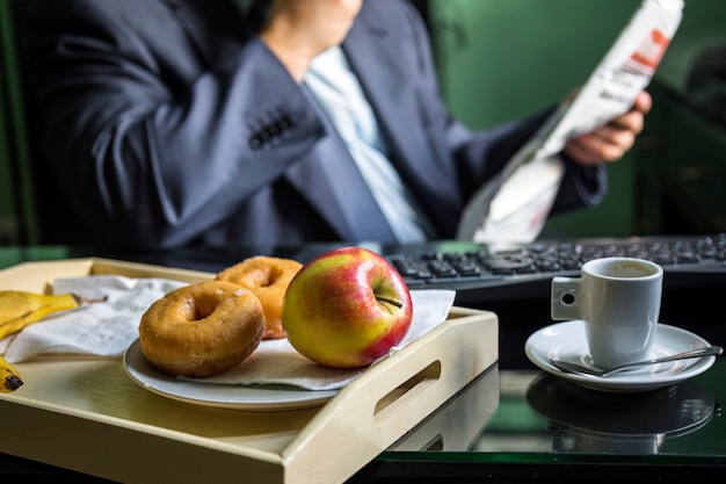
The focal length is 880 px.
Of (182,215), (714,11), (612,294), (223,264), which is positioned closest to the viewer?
(612,294)

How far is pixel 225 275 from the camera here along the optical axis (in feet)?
2.55

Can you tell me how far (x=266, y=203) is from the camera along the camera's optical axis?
1.46m

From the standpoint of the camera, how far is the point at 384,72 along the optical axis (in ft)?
5.40

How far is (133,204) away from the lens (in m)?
1.28

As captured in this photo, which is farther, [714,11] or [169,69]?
[714,11]

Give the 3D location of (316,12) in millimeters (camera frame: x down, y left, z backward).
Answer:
(-358, 73, -1377)

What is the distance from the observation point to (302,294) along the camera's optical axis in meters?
0.66

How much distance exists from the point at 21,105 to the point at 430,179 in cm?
156

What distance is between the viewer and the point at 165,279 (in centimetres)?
90

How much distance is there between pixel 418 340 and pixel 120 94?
864 mm

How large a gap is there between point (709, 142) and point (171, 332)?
170cm

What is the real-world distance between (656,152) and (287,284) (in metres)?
2.07

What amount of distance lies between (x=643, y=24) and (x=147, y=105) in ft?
2.40

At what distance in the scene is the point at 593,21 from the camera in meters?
2.64

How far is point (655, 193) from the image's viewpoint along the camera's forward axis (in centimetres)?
265

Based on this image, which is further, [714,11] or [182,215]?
[714,11]

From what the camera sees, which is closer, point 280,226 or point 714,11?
point 280,226

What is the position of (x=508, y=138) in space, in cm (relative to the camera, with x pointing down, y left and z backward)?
(-20, -28, -170)

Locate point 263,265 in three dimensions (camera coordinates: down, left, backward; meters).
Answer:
(0.02, 0.09, -0.79)

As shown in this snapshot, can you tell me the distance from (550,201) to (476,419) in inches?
33.4

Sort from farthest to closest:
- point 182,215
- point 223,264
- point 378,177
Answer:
point 378,177 > point 182,215 > point 223,264

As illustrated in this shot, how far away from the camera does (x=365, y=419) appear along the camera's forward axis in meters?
0.58
